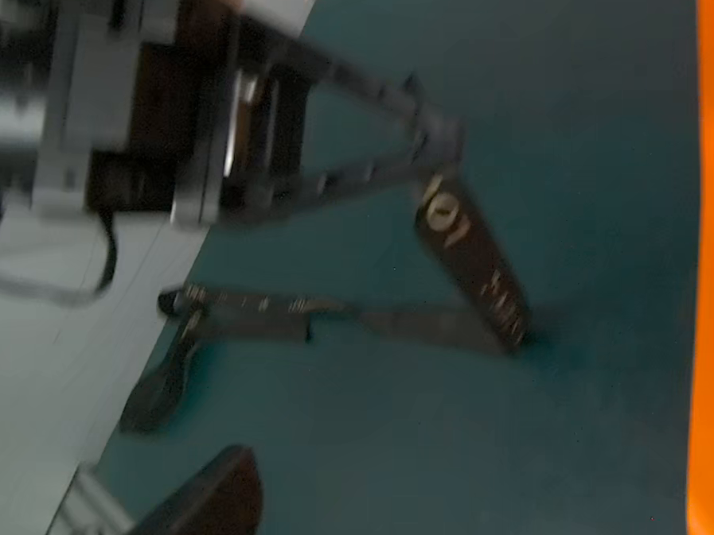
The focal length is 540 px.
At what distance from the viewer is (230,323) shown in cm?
67.5

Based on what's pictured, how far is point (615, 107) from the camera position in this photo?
1.192ft

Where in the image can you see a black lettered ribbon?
[475, 269]

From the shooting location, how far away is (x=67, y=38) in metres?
0.174

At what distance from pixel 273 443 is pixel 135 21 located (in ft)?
1.416

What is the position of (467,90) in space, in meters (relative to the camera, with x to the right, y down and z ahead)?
(0.109, -0.165, 0.510)

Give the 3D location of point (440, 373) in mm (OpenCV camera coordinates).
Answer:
(66, 73, 418)

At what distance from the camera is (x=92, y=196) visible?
6.79 inches

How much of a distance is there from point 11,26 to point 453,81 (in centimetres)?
40.6

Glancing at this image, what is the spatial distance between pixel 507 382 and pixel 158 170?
264 millimetres

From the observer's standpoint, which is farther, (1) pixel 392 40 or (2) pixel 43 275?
(2) pixel 43 275

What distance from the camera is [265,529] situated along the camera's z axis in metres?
0.512

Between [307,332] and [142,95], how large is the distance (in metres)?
0.410

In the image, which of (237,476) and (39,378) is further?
(39,378)

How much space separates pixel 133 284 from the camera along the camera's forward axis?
2.760 ft

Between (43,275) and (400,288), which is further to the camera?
(43,275)

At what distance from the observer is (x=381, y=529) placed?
414mm

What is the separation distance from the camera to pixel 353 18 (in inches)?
30.09
